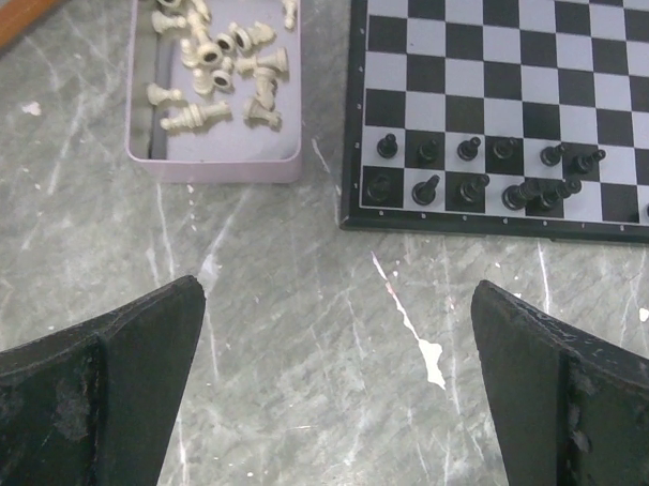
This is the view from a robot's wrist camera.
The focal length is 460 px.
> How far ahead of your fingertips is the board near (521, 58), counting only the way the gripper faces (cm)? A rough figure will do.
Still 27 cm.
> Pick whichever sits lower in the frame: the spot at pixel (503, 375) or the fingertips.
The spot at pixel (503, 375) is lower in the frame.
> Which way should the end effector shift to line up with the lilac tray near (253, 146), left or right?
left
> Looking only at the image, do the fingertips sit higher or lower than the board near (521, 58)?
In the image, the fingertips appear lower than the board near (521, 58).
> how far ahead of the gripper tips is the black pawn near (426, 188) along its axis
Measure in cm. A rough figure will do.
It's 15 cm.
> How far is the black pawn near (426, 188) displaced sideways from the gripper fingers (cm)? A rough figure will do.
About 6 cm to the right.
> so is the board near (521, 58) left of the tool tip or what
No.
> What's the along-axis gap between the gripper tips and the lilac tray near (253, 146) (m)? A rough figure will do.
About 0.20 m.
